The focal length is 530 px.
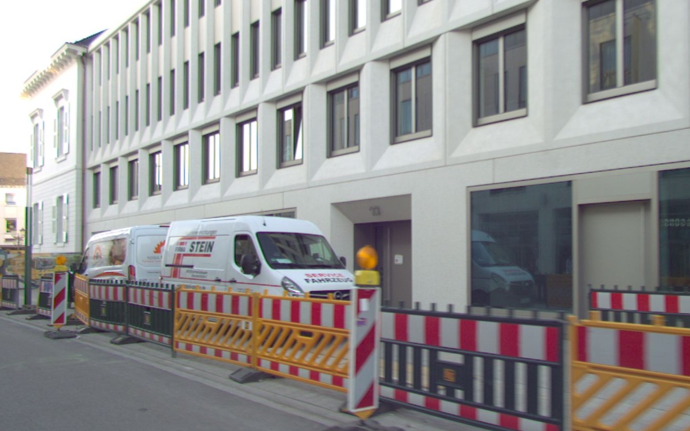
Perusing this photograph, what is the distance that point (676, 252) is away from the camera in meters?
8.01

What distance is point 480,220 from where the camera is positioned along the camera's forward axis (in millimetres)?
11199

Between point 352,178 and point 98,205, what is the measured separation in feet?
72.9

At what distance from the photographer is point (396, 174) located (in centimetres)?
1324

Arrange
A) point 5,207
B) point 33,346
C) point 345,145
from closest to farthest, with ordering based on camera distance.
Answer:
point 33,346
point 345,145
point 5,207

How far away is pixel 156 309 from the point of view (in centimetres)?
904

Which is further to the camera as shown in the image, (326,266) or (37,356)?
(326,266)

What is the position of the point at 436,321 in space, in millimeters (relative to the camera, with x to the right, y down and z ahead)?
(2095, 2361, 11979)

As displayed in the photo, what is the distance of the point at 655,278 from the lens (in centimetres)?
855

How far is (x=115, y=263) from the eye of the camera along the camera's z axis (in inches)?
605

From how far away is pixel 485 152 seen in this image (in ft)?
36.8

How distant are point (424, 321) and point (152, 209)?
16220 mm

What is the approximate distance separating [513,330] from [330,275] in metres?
3.80

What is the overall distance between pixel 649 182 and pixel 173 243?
10018 mm

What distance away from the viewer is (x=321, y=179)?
50.9 ft

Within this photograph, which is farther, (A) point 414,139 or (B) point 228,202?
(B) point 228,202

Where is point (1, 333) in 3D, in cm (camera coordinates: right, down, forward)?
(-745, 252, 1241)

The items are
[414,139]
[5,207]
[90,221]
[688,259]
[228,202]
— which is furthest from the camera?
[5,207]

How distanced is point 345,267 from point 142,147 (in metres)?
17.8

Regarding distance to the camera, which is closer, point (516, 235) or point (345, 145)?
point (516, 235)

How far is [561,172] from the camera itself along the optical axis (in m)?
9.83

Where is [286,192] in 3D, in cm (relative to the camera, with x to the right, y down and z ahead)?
(-176, -66, 1682)

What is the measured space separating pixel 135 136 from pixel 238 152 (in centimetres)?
954
